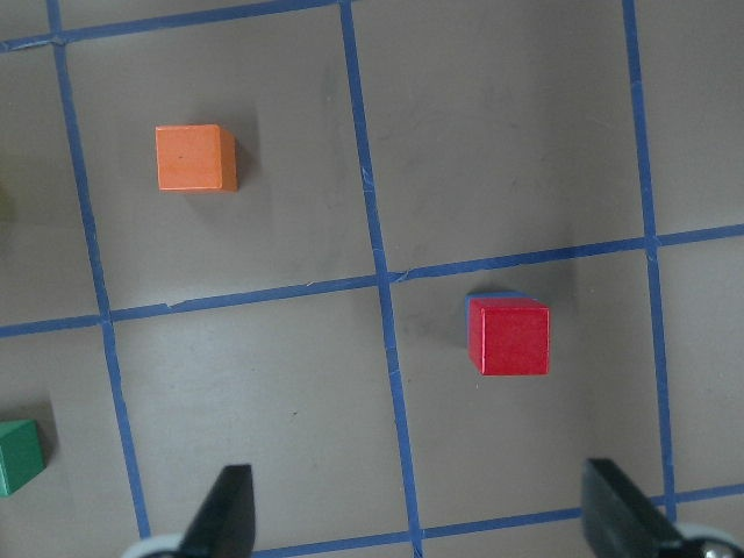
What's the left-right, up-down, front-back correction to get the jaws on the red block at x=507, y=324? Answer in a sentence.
Relative to the jaws and in their own frame, the red block at x=507, y=324 is 8 cm right, 0 cm up and 22 cm forward.

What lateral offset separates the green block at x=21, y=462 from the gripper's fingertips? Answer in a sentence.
Laterally, the green block at x=21, y=462 lies away from the gripper tips by 31 cm left.

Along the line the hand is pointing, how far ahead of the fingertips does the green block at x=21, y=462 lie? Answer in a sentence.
Looking down the gripper's axis, the fingertips are behind the green block at x=21, y=462 by 29 cm.

